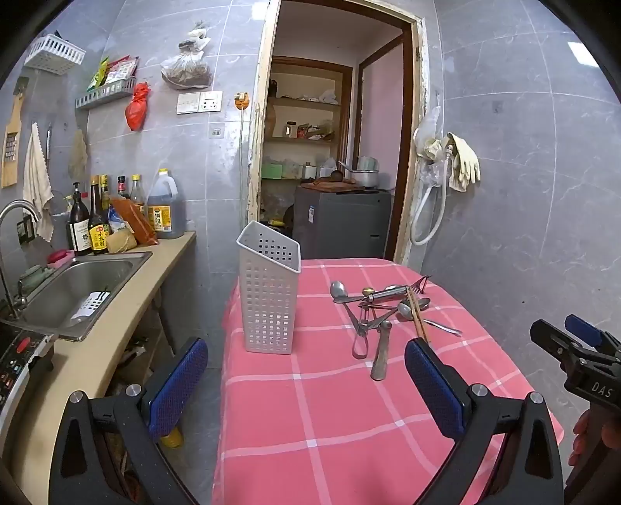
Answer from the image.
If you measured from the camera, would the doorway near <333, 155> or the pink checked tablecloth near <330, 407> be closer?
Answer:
pink checked tablecloth
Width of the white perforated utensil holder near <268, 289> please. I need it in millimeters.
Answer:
72
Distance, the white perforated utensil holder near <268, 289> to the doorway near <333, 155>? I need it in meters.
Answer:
2.124
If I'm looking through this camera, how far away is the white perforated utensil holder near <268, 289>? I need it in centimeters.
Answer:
28.7
